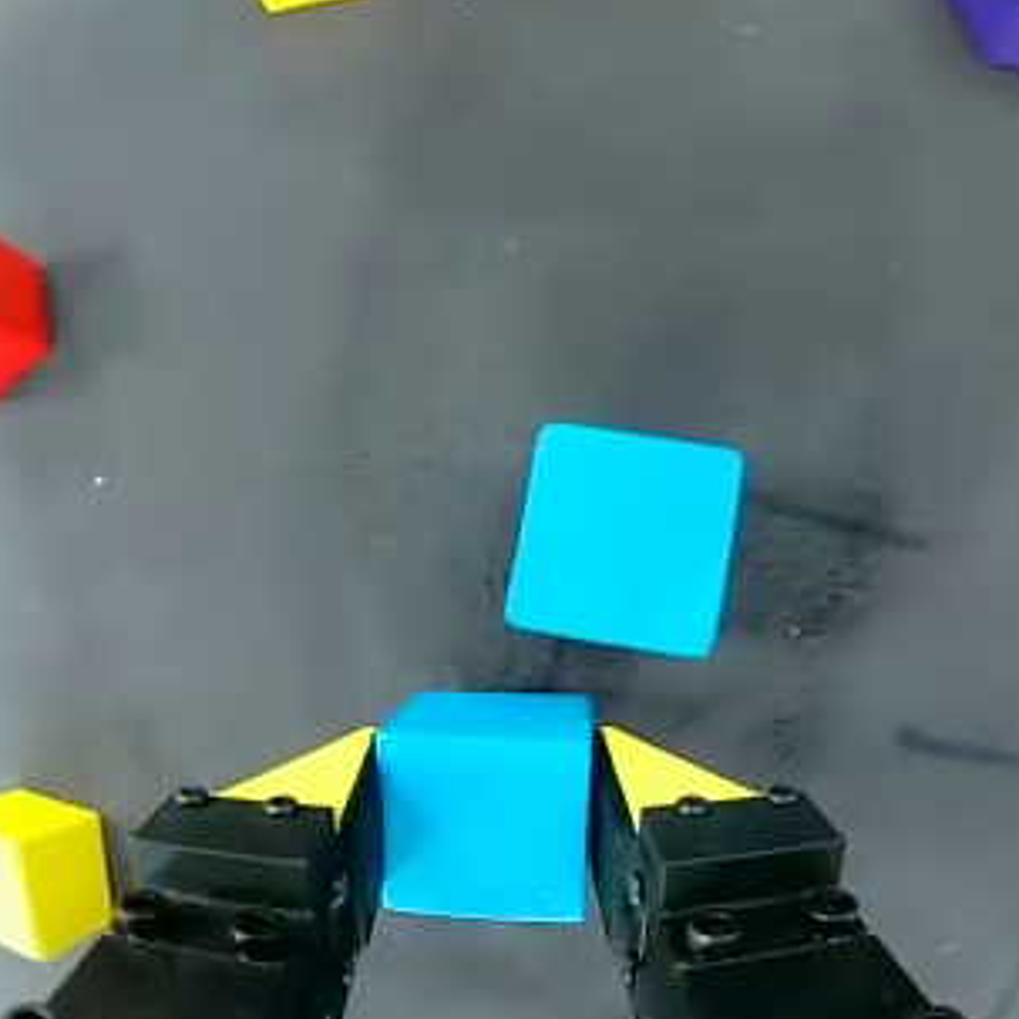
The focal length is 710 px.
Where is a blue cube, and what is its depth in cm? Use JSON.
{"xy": [630, 519], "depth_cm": 9.8}
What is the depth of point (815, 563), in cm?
12.2
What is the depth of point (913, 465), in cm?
12.1
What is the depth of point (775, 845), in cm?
6.2
